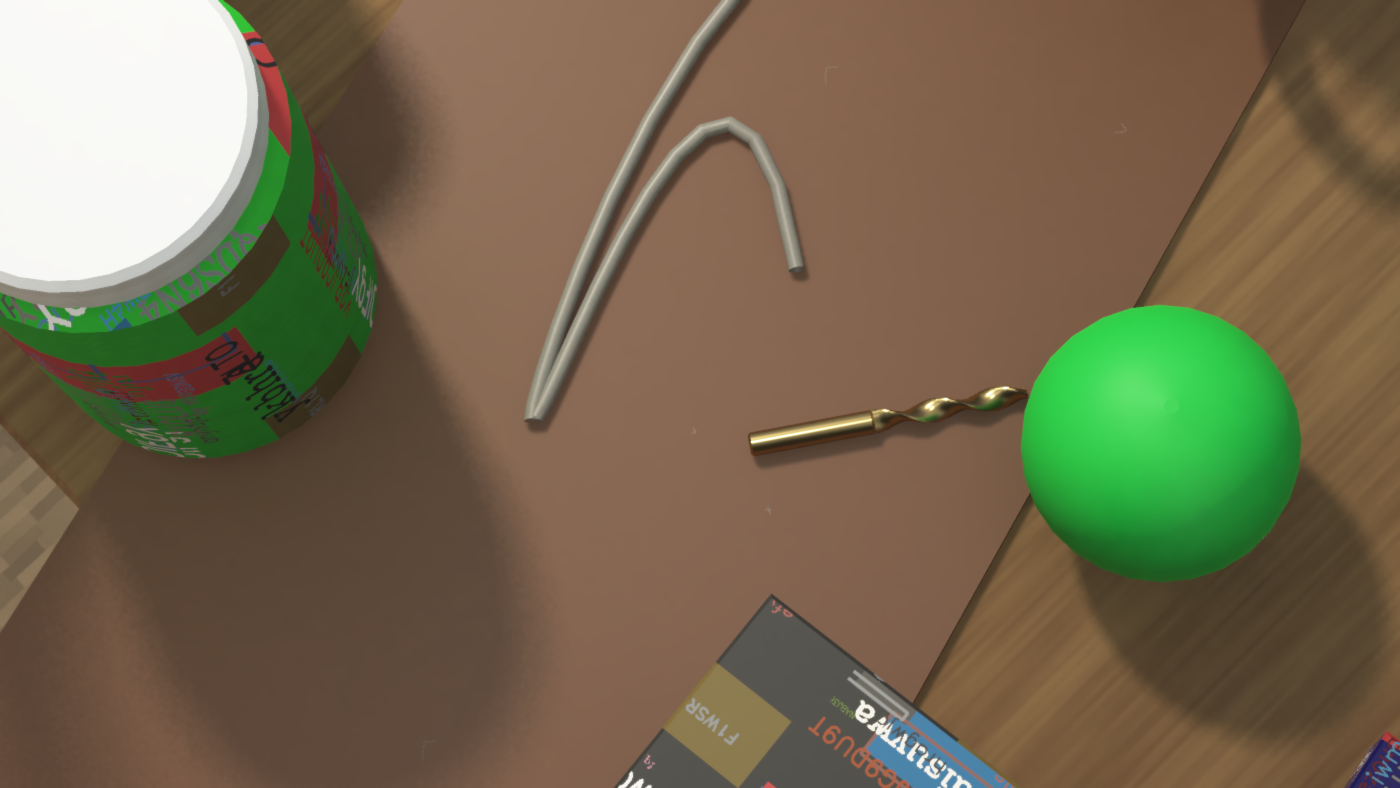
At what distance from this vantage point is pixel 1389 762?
0.681 m

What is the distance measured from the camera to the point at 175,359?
0.666 m

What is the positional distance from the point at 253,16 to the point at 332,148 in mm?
47

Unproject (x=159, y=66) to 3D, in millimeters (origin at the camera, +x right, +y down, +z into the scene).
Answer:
(-118, -72, 635)

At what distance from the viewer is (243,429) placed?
0.727m

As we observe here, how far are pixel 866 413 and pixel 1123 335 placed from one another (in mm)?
81

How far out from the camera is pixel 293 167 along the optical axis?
65.3 cm

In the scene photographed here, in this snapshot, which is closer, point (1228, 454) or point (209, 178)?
point (209, 178)

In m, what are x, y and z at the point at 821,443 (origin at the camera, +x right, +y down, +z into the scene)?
(0.031, 0.013, 0.736)

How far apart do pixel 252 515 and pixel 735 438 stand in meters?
0.126

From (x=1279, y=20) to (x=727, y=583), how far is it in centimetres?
20.9

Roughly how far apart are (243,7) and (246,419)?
0.428ft

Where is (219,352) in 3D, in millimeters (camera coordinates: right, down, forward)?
(-112, -10, 674)

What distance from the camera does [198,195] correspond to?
626 millimetres

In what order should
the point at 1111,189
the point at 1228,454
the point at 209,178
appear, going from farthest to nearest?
the point at 1111,189, the point at 1228,454, the point at 209,178

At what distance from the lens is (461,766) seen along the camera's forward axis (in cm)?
72.3

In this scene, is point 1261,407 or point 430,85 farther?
point 430,85

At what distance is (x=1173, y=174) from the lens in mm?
753

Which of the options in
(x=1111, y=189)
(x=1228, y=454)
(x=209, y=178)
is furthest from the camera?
(x=1111, y=189)

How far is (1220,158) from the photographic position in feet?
2.480

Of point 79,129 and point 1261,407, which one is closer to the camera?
point 79,129

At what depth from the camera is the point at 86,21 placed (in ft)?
2.097

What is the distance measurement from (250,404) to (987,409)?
7.28 inches
